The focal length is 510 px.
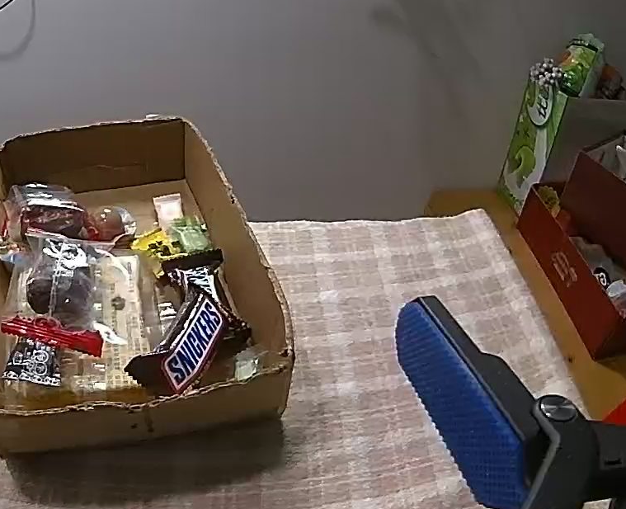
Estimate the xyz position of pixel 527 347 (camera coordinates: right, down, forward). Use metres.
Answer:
(0.153, 0.070, 0.334)

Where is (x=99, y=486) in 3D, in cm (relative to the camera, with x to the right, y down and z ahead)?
(-10.1, 12.6, 23.0)

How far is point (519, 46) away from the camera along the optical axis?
29.10 inches

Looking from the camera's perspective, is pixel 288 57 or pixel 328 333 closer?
pixel 328 333

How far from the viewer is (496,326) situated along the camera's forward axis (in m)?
0.348

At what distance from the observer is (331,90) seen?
735mm

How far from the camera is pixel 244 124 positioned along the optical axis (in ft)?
2.457

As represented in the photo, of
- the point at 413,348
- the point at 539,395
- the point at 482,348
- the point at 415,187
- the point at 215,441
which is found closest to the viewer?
the point at 413,348

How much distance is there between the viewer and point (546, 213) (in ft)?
2.451

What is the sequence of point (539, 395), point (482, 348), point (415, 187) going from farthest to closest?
1. point (415, 187)
2. point (482, 348)
3. point (539, 395)

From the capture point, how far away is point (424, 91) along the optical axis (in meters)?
0.765

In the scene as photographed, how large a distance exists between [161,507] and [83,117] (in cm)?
63.6

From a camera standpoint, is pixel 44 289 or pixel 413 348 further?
pixel 44 289

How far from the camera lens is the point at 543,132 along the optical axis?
0.764 m

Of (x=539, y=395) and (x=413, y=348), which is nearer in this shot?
(x=413, y=348)

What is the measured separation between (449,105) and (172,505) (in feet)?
2.386

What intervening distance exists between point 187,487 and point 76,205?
0.211m

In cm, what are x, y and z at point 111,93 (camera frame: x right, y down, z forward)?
(-29.2, -23.4, 67.6)

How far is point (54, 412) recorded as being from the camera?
0.620 ft

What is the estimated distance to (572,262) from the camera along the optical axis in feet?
2.260

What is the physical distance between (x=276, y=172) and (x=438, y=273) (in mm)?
484

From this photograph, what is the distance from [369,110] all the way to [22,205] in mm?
578

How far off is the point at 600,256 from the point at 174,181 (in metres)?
0.623
